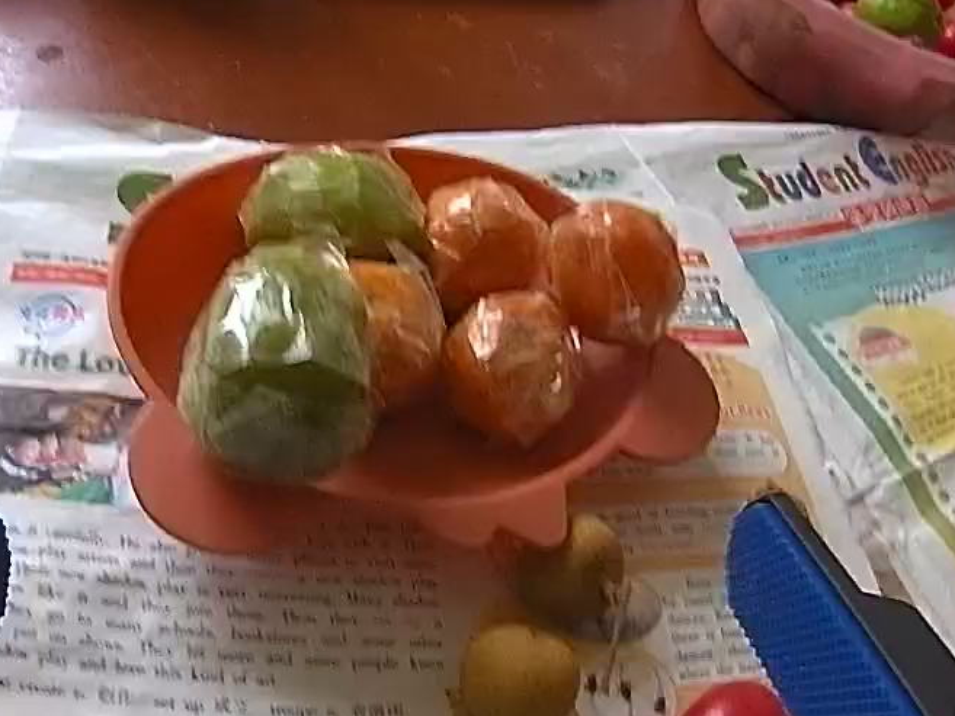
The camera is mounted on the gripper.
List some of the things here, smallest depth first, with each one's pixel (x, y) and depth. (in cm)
green plastic-wrapped fruit: [275, 382], 17.0 cm
plastic-wrapped orange: [512, 362], 22.5 cm
plastic-wrapped orange: [406, 318], 22.8 cm
plastic-wrapped orange: [615, 267], 22.8 cm
orange plastic bowl: [420, 465], 23.0 cm
plastic-wrapped orange: [484, 238], 25.3 cm
green plastic-wrapped fruit: [364, 201], 25.3 cm

